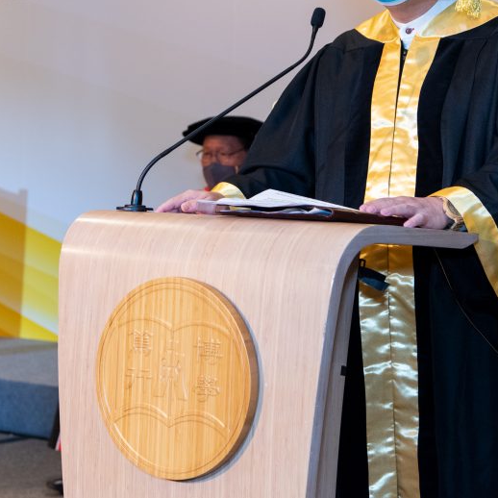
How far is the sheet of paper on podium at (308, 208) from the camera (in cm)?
183.4
